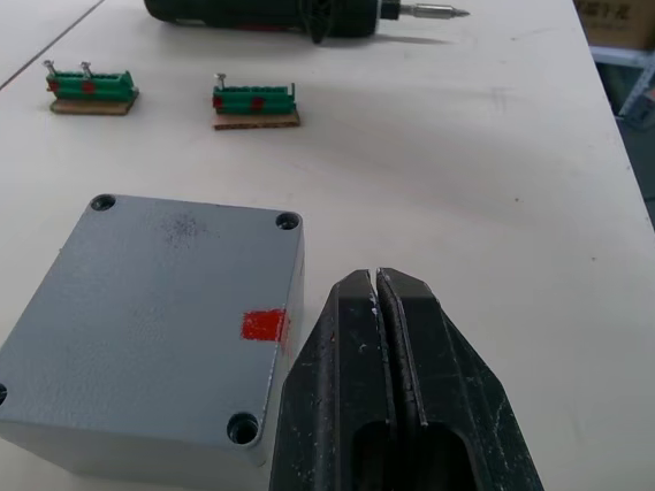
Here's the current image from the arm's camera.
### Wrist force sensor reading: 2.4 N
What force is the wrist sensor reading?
2.4 N

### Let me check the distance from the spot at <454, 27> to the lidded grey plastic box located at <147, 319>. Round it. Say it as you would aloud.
Thirty-four centimetres

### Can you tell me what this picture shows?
A black gripper is over a white table that holds a grey box with a red mark, two small green parts on brown bases, and a black screwdriver-like tool.

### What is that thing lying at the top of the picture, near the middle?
It looks like a black electric screwdriver with a metal bit.

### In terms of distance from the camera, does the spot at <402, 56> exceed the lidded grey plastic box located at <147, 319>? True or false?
True

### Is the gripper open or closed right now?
The gripper is closed, or very nearly so.

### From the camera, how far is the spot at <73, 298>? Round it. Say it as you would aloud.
Thirteen centimetres

